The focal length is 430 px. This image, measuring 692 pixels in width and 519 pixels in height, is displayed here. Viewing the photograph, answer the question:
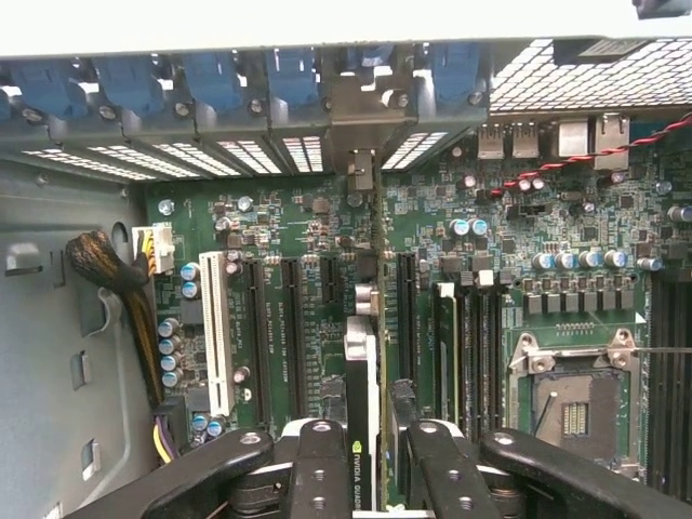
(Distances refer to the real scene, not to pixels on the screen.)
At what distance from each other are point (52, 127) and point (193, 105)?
1.56 inches

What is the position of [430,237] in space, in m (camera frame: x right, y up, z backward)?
(0.047, 0.015, -0.232)

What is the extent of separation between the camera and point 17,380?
14.0cm

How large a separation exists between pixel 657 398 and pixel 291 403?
0.694 ft

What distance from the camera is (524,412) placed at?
241 mm

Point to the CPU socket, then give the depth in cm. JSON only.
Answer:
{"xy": [573, 395], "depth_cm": 24.1}

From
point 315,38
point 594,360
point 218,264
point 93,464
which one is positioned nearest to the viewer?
point 315,38

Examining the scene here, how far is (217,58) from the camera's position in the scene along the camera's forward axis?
0.102m

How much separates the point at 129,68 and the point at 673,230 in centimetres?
27.5

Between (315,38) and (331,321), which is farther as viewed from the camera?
(331,321)

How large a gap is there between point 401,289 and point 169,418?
0.138 meters

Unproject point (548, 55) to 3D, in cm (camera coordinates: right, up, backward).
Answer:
(6.3, 6.5, -13.0)

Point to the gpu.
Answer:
(362, 368)

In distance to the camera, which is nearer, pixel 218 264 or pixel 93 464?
pixel 93 464

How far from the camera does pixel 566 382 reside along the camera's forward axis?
24.0 cm

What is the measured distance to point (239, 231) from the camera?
0.229 m

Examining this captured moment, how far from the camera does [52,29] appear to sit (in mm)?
76

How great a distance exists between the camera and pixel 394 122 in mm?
121

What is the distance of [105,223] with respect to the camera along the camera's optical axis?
19.8 centimetres
